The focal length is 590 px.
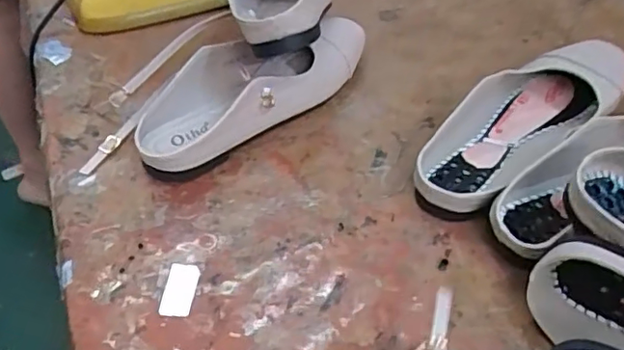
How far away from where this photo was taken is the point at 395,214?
435mm

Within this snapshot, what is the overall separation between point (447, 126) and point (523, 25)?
220 millimetres

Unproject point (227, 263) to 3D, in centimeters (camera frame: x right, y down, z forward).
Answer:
(-5.9, 6.2, 41.3)

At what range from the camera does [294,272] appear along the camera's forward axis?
0.406 metres

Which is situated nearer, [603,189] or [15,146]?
[603,189]

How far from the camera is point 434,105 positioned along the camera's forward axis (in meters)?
0.520

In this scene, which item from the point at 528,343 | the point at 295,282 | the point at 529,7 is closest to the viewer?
the point at 528,343

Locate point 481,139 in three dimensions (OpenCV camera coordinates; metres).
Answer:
(0.140, -0.029, 0.479)

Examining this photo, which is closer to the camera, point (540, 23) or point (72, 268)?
point (72, 268)

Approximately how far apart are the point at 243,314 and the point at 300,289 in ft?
0.132

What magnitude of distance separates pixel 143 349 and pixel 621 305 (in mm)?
295

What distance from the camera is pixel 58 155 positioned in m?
0.504

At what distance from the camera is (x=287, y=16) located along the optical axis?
0.435 metres

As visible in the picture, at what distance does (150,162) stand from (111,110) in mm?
106

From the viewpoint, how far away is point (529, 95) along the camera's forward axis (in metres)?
0.512

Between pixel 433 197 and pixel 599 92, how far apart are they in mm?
178

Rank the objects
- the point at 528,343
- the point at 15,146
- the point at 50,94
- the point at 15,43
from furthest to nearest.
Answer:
the point at 15,146, the point at 15,43, the point at 50,94, the point at 528,343

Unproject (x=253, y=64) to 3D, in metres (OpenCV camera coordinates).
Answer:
(-0.055, -0.104, 0.552)

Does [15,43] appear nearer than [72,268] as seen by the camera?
No

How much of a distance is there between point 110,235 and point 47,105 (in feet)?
0.620

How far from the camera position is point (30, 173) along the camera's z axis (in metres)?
1.436

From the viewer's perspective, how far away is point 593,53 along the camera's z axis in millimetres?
504

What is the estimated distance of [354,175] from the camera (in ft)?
1.539
